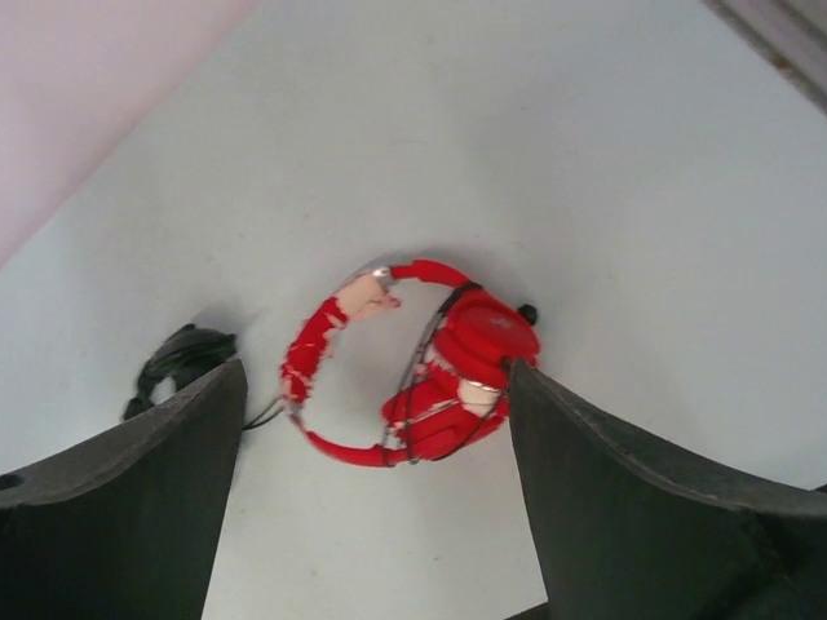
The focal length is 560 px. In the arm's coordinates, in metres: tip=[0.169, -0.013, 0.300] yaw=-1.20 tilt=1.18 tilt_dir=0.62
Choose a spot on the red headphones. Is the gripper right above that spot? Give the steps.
Red headphones: pixel (446, 410)
Spot straight below the gripper: (587, 411)
Error right in the picture ≈ -0.074 m
Error up in the picture ≈ 0.000 m
Picture right, in the arm's axes = (cos(yaw), sin(yaw)) = (cos(-1.20), sin(-1.20)) = (0.362, -0.932)
Picture up, in the arm's axes = (-sin(yaw), cos(yaw)) = (0.932, 0.362)
Move = error right × picture right + error up × picture up = -0.074 × (0.362, -0.932) + 0.000 × (0.932, 0.362) = (-0.027, 0.069) m
New position = tip + move = (0.169, -0.013) + (-0.027, 0.069) = (0.142, 0.056) m
Distance to move = √((-0.027)² + 0.069²) = 0.074 m
Lined up (within 0.02 m)? 0.074 ≥ 0.02, so no
